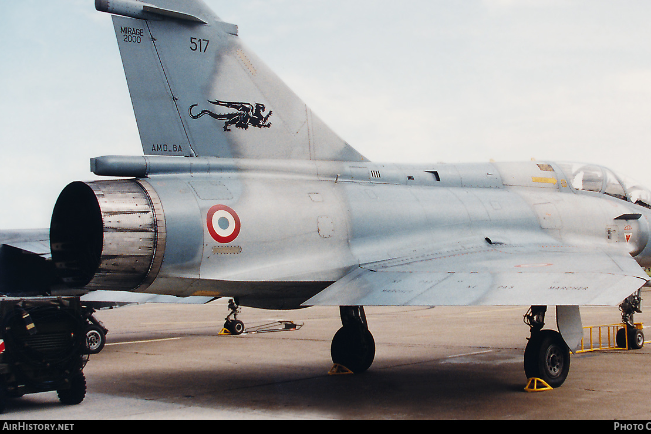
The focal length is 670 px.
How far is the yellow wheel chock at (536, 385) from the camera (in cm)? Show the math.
Opposite edges: (524, 389), (552, 389)
True span ≈ 33.9 cm
Apparent span = 552 - 524 = 28 px
Distance from the camera = focal length · true span / apparent span = 670 · 33.9 / 28 = 811.2 cm
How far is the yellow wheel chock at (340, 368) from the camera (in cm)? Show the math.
Opposite edges: (328, 373), (353, 372)
True span ≈ 37.2 cm
Apparent span = √((353 - 328)² + (373 - 372)²) = 25 px
Distance from the camera = focal length · true span / apparent span = 670 · 37.2 / 25 = 997.0 cm
